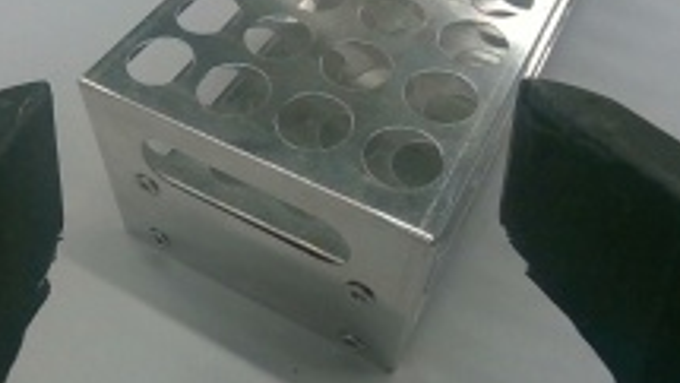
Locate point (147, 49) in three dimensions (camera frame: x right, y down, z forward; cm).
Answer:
(-5.6, -4.1, 19.0)

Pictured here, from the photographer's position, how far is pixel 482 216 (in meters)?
0.249

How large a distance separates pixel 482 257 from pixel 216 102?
0.361 feet

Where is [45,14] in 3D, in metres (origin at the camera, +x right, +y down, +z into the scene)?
(-0.138, -0.083, 0.302)

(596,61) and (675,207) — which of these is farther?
(596,61)

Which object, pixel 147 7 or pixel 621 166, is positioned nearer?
pixel 621 166

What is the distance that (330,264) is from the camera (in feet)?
0.604

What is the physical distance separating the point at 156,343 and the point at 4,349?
0.140m

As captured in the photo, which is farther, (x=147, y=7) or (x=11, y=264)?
(x=147, y=7)

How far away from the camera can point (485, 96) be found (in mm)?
180

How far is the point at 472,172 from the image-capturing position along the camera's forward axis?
6.80 inches

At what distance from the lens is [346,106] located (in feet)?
0.575

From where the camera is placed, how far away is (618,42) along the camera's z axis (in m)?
0.309

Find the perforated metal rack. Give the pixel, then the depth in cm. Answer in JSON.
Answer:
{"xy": [384, 4], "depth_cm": 20.1}

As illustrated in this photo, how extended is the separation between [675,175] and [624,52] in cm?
24.7

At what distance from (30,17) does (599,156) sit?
0.286 m

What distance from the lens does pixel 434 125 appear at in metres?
0.174

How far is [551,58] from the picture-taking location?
0.984 feet
